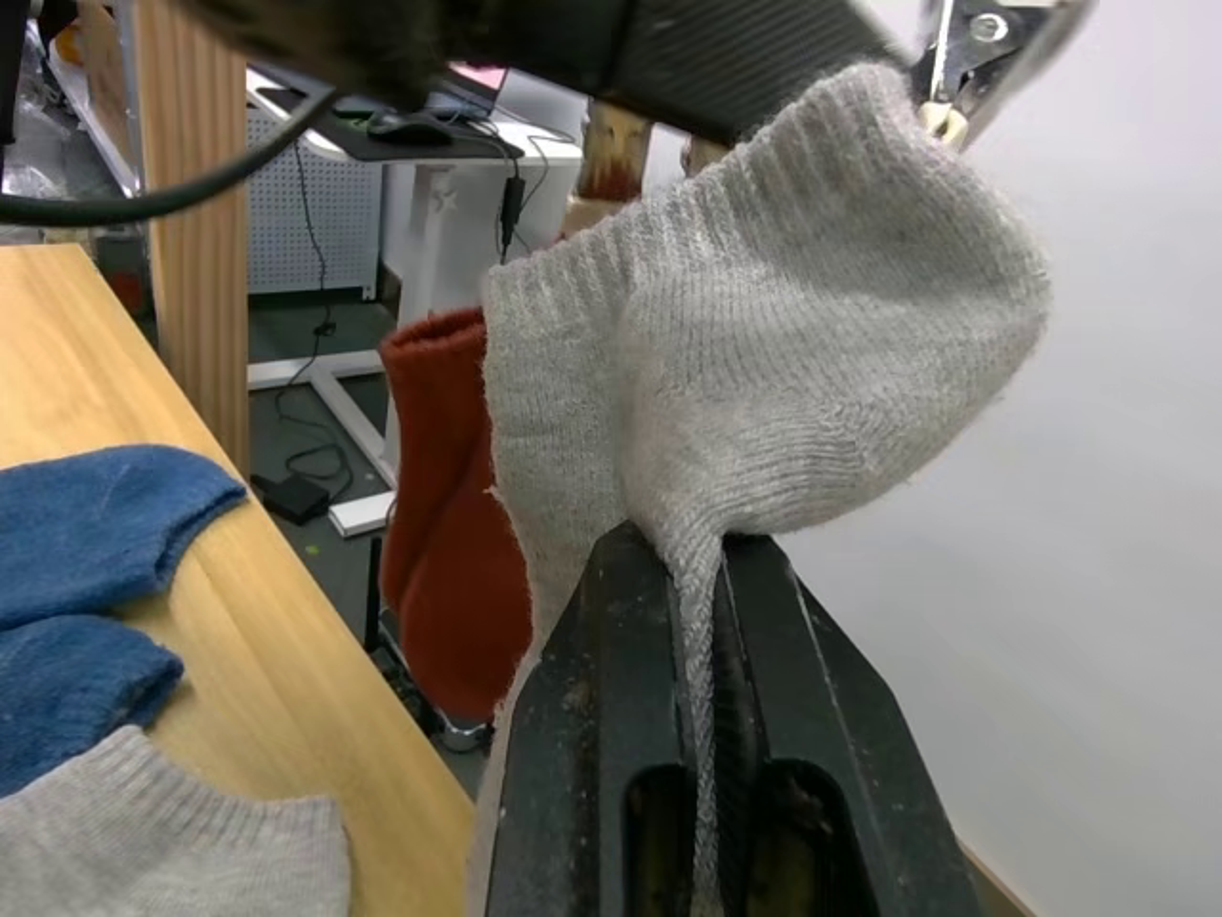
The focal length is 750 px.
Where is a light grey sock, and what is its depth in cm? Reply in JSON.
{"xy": [764, 381], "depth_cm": 8.3}
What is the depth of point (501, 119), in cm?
105.7
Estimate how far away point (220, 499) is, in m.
0.33
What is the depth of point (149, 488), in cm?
32.2
